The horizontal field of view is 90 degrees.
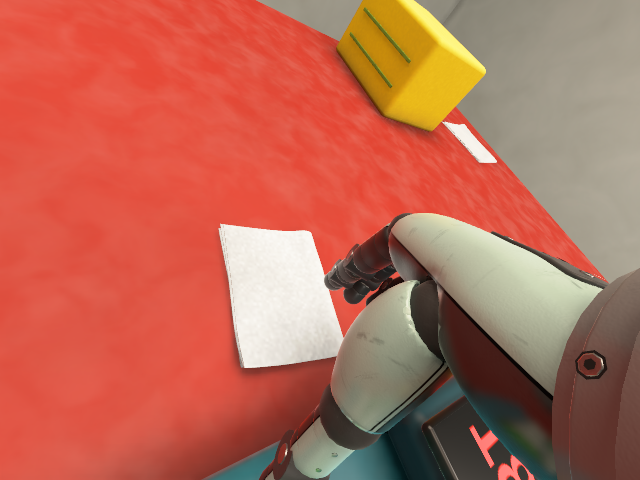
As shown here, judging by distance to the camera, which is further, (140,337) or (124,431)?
(140,337)

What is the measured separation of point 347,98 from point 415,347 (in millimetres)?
595

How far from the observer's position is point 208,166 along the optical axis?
30.6 cm

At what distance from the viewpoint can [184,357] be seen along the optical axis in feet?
0.649

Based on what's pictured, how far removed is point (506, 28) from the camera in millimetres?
2261

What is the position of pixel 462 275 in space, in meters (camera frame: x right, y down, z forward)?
(0.035, 0.009, 0.078)

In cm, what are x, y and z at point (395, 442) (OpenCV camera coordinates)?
(4.2, 11.3, 17.8)

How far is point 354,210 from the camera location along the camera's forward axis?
0.392 meters

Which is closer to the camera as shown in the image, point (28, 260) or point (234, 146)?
point (28, 260)

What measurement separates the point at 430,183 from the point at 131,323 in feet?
1.673

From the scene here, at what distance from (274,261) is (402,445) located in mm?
162

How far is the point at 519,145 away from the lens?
7.282ft

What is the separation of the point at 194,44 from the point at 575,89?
242.1cm

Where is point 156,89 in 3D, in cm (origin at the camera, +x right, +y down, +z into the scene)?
(-16.9, -15.5, 33.1)

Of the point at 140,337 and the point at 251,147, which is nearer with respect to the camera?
the point at 140,337

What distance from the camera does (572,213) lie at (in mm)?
2003

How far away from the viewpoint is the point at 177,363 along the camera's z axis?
19.4 cm

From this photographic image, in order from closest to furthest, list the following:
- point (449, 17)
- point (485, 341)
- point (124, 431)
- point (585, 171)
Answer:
1. point (485, 341)
2. point (124, 431)
3. point (585, 171)
4. point (449, 17)

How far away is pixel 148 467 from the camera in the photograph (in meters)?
0.160

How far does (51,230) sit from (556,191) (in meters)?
2.533

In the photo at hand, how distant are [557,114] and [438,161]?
198.6 cm

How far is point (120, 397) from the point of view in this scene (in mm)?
171

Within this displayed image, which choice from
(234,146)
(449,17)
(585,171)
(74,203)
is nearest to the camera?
(74,203)
